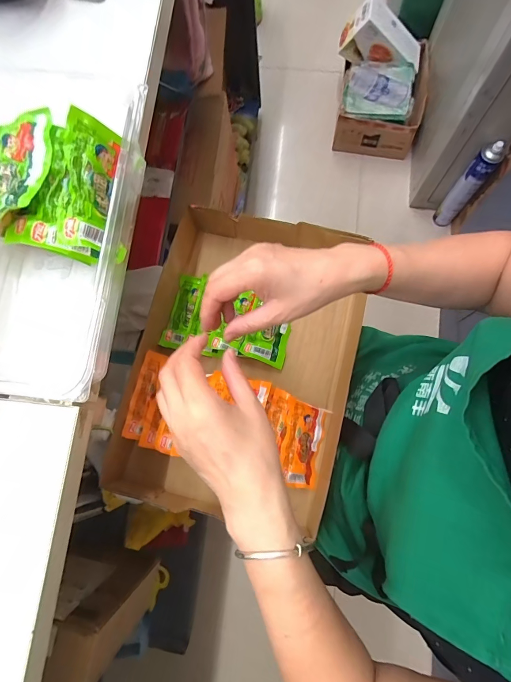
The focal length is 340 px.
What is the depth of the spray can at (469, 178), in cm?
112.1
